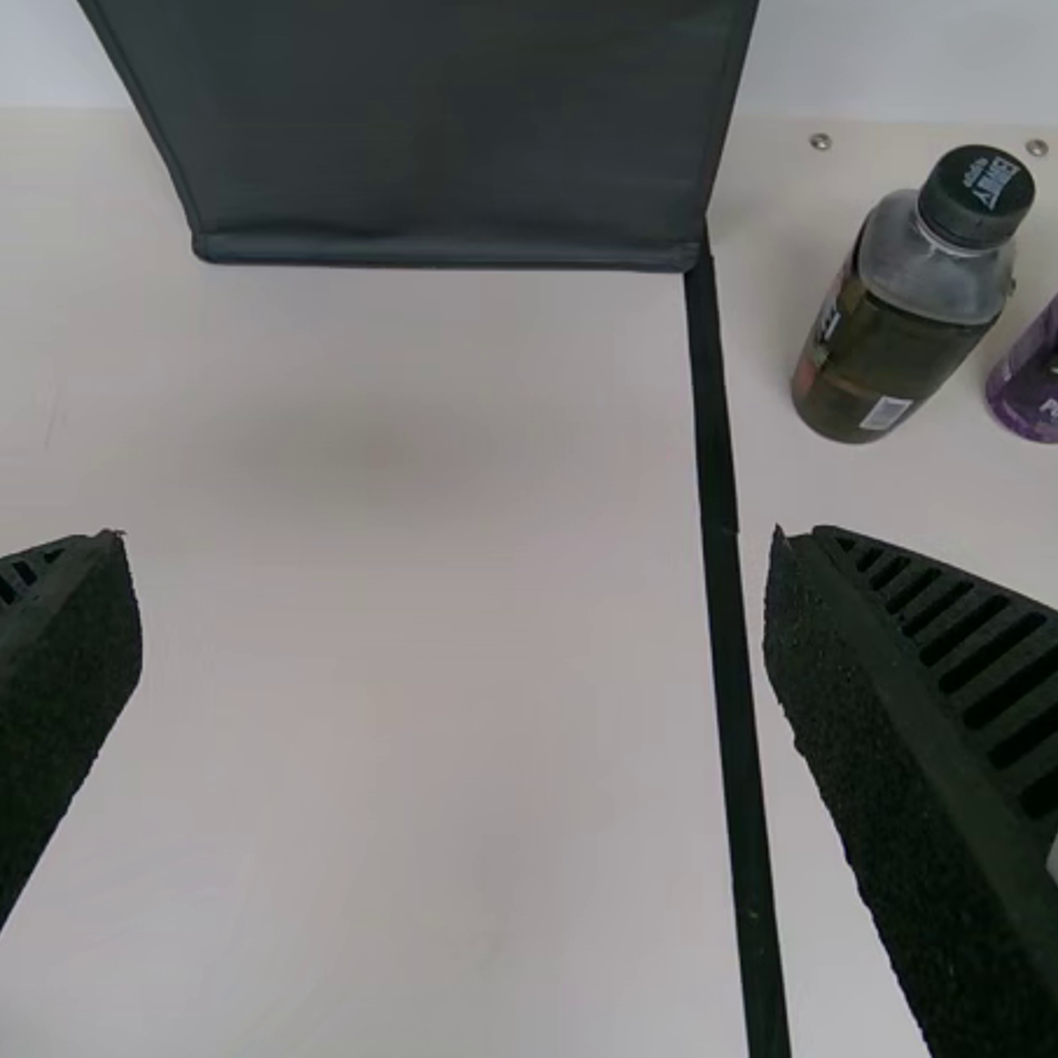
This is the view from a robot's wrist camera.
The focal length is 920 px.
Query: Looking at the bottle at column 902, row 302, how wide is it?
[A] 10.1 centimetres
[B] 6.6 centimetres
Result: B
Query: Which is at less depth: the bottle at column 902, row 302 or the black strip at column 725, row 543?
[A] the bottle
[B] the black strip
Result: A
